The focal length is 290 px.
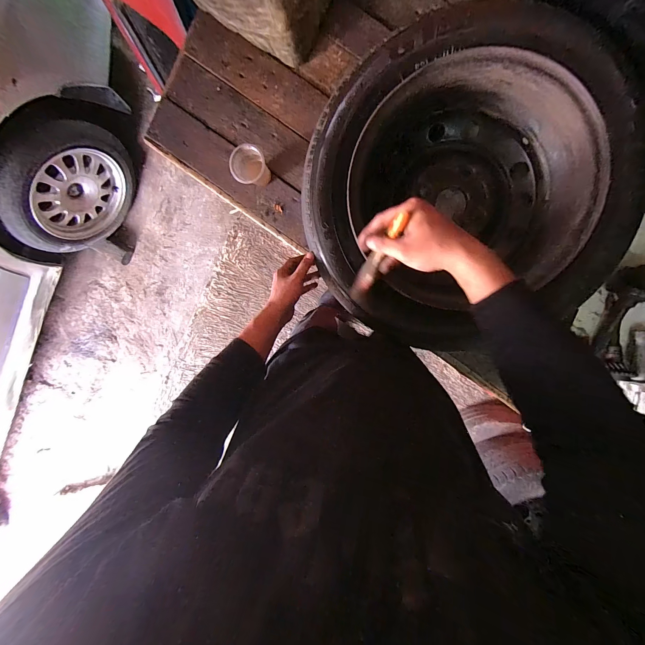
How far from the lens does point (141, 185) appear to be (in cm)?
143.2

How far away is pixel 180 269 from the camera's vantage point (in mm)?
1514

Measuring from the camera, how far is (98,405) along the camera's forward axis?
1743 mm

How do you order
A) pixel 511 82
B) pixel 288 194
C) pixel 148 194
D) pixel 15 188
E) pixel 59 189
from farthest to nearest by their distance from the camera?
pixel 148 194 → pixel 59 189 → pixel 15 188 → pixel 288 194 → pixel 511 82

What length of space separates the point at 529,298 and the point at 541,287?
2.4 cm

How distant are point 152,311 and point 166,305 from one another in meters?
0.090

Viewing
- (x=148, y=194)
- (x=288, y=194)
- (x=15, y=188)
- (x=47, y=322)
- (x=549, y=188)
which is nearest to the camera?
(x=549, y=188)

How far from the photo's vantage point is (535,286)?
1.529 feet

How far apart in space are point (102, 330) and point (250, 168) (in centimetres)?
151.6

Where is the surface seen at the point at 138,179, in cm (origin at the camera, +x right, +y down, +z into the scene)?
(-88.3, -68.6, 141.3)

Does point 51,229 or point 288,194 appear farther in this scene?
point 51,229

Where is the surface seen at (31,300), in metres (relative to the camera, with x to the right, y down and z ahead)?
(-1.332, -0.101, 1.345)

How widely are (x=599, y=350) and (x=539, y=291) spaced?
30.4cm

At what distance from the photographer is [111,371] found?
5.447ft

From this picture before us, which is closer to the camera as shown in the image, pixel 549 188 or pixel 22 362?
pixel 549 188

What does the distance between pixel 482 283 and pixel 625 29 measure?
428mm

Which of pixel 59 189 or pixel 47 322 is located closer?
pixel 59 189

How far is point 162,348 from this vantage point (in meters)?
1.585

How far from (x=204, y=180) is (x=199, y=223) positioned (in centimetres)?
84.8

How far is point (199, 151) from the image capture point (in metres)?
0.688

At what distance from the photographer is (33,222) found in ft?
3.797

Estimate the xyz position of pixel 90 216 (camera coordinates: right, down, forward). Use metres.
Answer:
(-1.059, -0.485, 1.343)

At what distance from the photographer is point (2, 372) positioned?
1.358 meters
